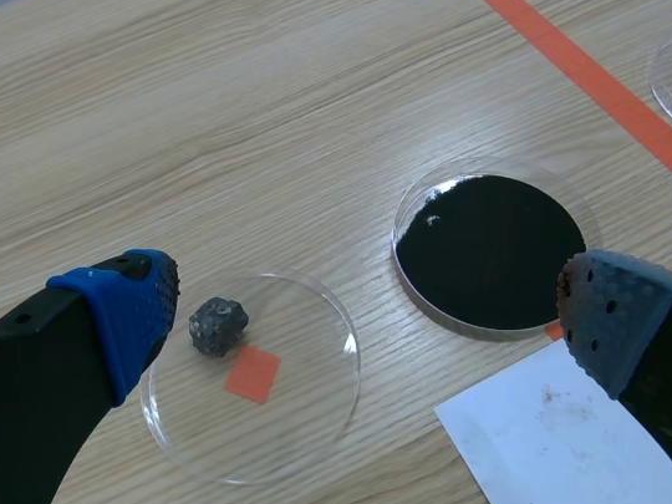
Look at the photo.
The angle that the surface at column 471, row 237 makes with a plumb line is 88 deg.
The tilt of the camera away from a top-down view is 30 deg.
